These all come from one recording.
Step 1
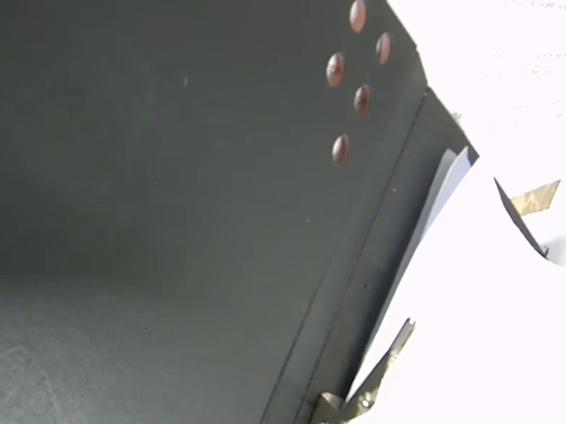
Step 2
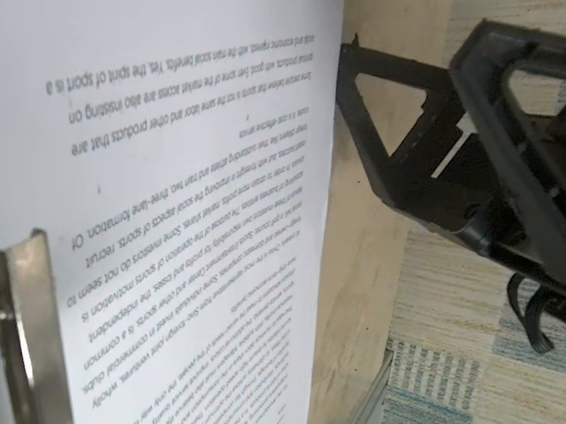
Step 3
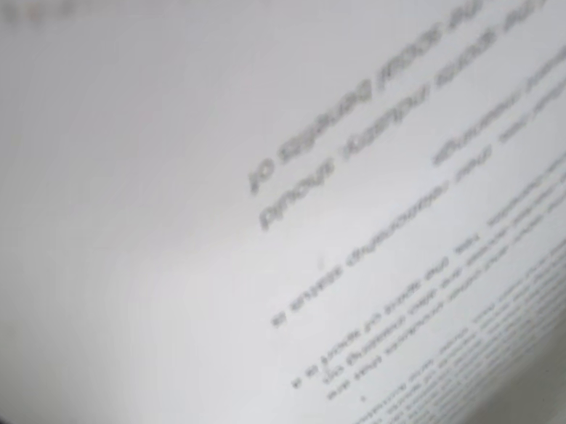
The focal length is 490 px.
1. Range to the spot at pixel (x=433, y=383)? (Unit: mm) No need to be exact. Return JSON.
{"estimate_mm": 132}
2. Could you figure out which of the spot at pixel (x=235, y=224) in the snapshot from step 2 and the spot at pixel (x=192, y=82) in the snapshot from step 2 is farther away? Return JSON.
{"estimate": "spot at pixel (x=235, y=224) in the snapshot from step 2"}
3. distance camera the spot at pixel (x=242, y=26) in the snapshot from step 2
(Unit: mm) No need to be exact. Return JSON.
{"estimate_mm": 167}
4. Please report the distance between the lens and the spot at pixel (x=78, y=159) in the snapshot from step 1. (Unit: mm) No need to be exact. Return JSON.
{"estimate_mm": 85}
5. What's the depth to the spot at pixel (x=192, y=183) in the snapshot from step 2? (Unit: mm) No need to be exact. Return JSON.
{"estimate_mm": 153}
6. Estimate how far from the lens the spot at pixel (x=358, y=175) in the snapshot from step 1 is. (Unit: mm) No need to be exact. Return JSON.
{"estimate_mm": 154}
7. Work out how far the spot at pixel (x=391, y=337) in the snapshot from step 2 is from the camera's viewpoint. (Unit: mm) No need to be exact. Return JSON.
{"estimate_mm": 669}
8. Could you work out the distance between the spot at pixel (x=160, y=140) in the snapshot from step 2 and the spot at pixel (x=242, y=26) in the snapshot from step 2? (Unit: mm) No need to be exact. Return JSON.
{"estimate_mm": 52}
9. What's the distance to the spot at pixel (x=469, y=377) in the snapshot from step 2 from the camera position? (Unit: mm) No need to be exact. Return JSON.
{"estimate_mm": 657}
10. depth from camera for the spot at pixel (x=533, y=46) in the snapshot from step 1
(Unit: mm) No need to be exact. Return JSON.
{"estimate_mm": 223}
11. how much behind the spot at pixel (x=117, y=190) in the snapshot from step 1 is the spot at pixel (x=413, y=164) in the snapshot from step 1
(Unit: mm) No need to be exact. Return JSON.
{"estimate_mm": 84}
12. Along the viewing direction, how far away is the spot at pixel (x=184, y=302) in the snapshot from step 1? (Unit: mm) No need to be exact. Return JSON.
{"estimate_mm": 109}
